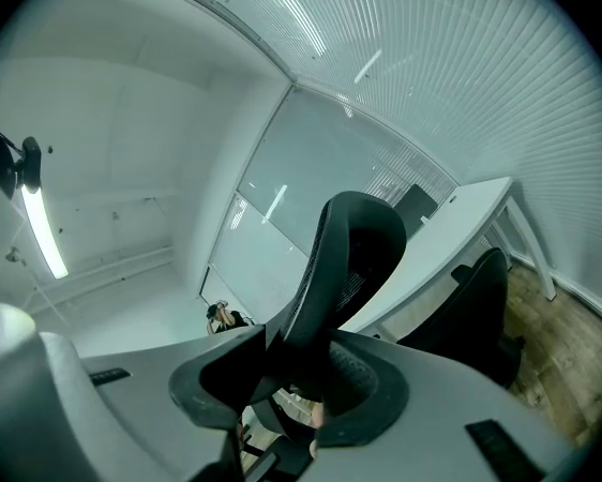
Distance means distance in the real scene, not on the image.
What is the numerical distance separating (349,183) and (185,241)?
269.5 centimetres

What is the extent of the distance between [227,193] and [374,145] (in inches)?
63.78

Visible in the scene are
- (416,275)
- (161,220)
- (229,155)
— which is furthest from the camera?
(161,220)

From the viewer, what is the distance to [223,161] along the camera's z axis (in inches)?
68.28

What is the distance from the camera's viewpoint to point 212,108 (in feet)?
5.32

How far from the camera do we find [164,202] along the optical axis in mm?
2126

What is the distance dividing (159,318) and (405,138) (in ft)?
13.04

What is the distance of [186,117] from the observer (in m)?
1.64

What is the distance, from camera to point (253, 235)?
177.8cm

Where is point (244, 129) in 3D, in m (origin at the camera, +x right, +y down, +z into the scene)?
(-0.598, -1.242, 1.518)

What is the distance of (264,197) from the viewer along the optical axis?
5.306ft

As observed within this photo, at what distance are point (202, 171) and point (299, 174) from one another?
1468mm

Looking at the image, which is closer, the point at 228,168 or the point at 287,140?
the point at 287,140

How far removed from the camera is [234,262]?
2.02 meters

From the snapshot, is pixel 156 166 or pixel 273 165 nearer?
pixel 273 165

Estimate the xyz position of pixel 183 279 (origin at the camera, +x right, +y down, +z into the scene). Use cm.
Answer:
(-239.2, 77.8, 277.9)

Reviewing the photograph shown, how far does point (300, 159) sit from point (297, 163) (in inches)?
1.89

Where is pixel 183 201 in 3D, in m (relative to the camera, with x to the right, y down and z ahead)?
(-1.901, -0.655, 2.223)

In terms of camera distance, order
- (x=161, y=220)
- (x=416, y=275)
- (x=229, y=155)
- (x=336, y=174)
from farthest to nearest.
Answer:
1. (x=161, y=220)
2. (x=229, y=155)
3. (x=336, y=174)
4. (x=416, y=275)

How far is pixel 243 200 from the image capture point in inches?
68.28

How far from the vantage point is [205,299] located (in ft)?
8.63

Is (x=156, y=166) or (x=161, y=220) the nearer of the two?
(x=156, y=166)

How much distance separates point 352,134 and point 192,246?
8.895 feet
